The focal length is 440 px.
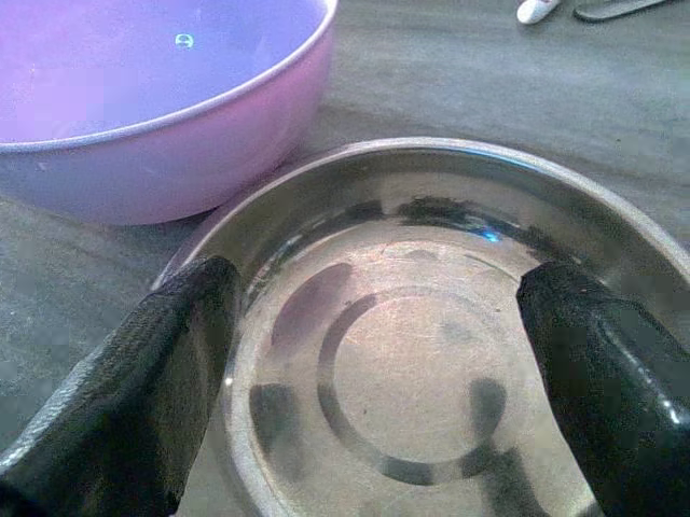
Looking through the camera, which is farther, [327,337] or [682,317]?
[327,337]

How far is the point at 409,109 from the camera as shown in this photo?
0.658 feet

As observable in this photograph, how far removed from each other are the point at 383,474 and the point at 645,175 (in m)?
0.146

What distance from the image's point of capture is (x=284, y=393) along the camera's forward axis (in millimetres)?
117

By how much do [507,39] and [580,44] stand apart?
0.037 m

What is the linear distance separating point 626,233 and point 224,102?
112 millimetres

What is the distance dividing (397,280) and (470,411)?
44mm

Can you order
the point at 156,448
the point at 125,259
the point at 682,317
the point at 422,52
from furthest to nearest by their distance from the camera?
1. the point at 422,52
2. the point at 125,259
3. the point at 682,317
4. the point at 156,448

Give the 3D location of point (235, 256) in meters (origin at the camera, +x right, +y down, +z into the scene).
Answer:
(-0.032, 0.002, 0.127)

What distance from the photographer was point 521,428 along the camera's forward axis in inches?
4.13

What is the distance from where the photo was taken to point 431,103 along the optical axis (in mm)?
202

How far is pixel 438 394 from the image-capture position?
0.115 metres

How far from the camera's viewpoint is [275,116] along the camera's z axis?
0.121 meters

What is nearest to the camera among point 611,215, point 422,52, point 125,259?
point 611,215

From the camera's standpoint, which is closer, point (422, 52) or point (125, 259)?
point (125, 259)

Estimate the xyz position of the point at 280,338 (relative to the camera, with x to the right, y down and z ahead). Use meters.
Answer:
(-0.018, 0.025, 0.125)

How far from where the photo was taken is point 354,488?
0.335 feet

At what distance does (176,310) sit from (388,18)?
0.244 m

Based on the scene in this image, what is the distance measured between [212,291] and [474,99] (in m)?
0.166

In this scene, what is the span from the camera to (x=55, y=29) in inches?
6.94

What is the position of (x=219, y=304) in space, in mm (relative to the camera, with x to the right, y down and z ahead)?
(-24, 10, 85)

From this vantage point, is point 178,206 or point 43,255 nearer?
point 178,206

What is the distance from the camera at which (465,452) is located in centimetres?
10.5
